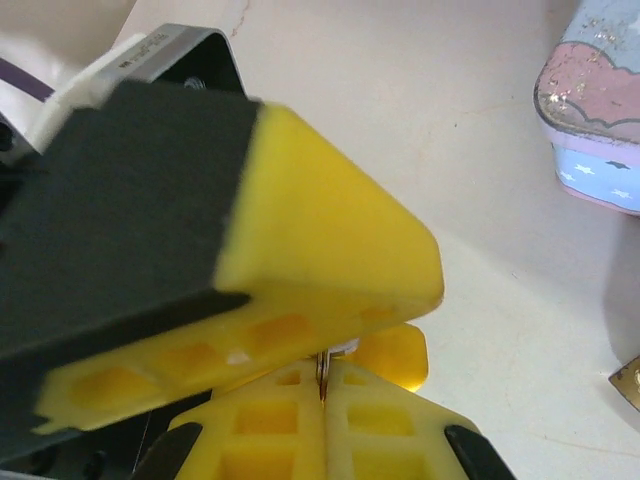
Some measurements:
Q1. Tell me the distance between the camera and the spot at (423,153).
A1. approx. 0.213 metres

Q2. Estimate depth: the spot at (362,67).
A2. approx. 0.248 metres

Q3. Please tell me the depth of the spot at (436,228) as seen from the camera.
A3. approx. 0.201 metres

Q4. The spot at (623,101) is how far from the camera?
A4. approx. 0.104 metres

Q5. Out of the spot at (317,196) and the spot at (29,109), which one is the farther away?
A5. the spot at (29,109)

